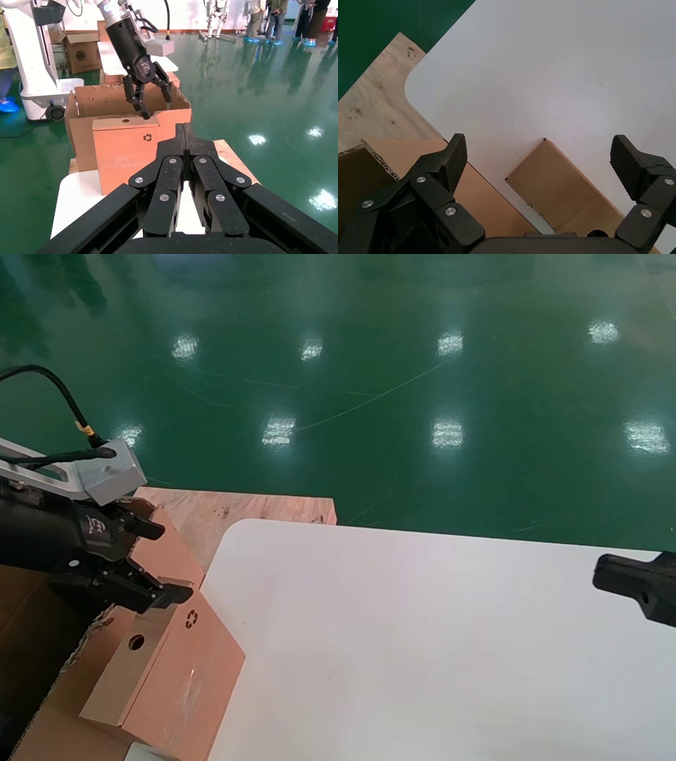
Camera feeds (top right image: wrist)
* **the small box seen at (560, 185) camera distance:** 18cm.
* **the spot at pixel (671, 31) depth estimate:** 38cm.
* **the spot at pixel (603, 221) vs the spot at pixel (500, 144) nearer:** The spot at pixel (603, 221).
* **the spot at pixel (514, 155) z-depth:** 40cm.
